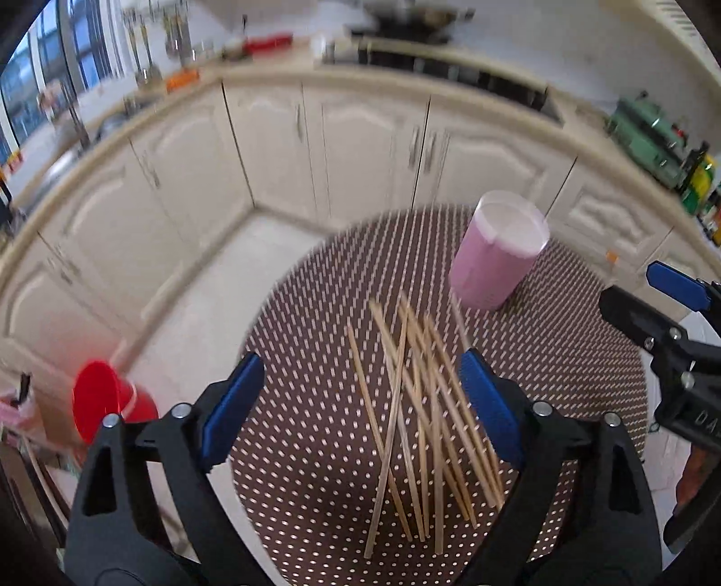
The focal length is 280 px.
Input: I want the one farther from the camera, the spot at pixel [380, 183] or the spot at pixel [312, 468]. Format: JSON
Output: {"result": "spot at pixel [380, 183]"}
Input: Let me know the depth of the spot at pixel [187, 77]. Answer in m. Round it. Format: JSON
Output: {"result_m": 0.69}
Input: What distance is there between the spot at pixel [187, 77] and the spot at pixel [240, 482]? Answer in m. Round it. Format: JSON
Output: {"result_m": 1.23}
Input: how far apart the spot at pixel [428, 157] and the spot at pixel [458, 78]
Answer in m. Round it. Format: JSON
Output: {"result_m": 0.25}
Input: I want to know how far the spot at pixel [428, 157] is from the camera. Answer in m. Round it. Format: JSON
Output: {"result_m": 0.71}
